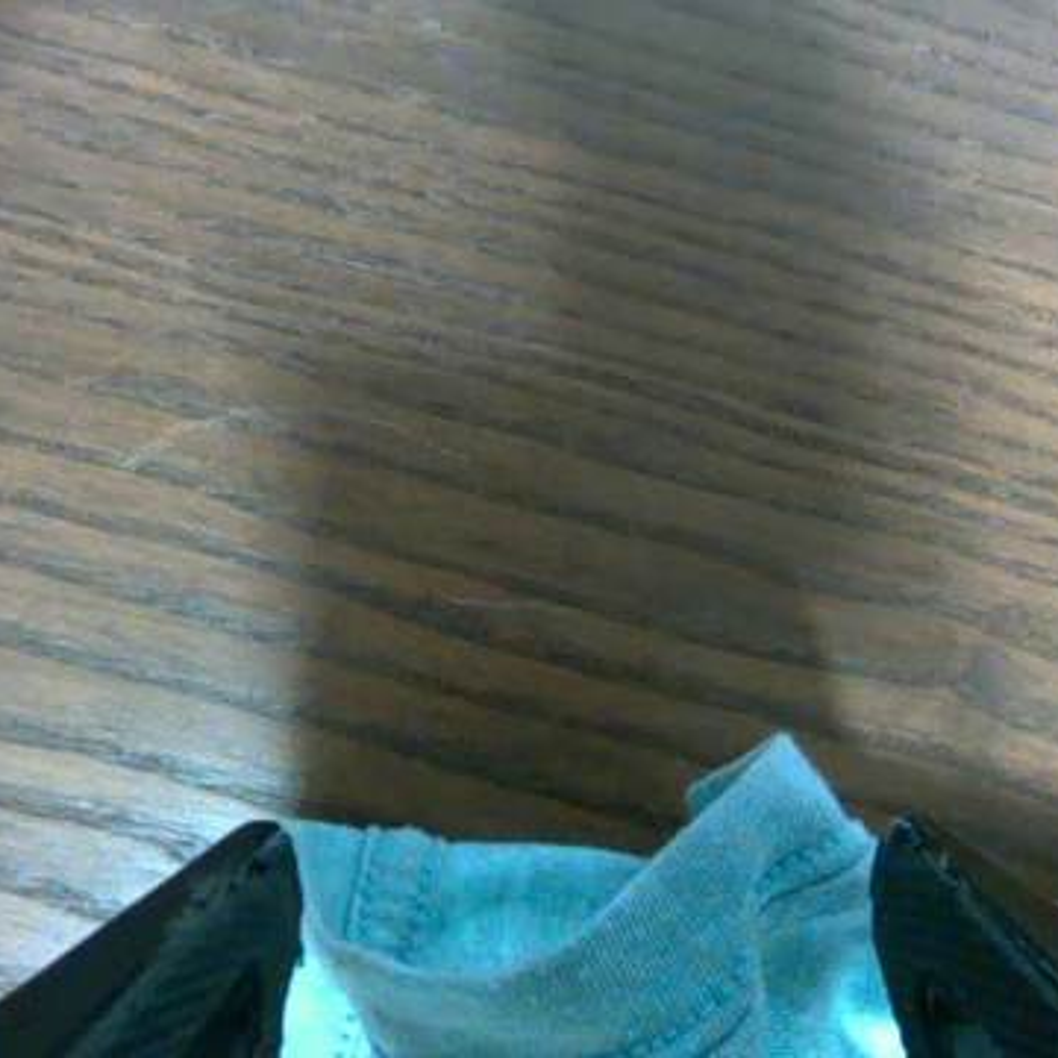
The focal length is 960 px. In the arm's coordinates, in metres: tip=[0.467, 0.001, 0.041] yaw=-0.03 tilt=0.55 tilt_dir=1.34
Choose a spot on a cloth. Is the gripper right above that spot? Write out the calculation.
Cloth: at (495, 950)
Going straight down, the gripper lands at: (541, 780)
Error right in the picture ≈ -0.006 m
Error up in the picture ≈ -0.022 m
Picture right, in the arm's axes = (cos(yaw), sin(yaw)) = (cos(-0.03), sin(-0.03)) = (1.000, -0.030)
Picture up, in the arm's axes = (-sin(yaw), cos(yaw)) = (0.030, 1.000)
Move = error right * picture right + error up * picture up = -0.006 * (1.000, -0.030) + (-0.022) * (0.030, 1.000) = (-0.007, -0.022) m
Goal = tip + move = (0.467, 0.001) + (-0.007, -0.022) = (0.460, -0.021) m
Distance to move = sqrt((-0.007)^2 + (-0.022)^2) = 0.023 m
Lined up (within 0.02 m)? 0.023 >= 0.02, so no
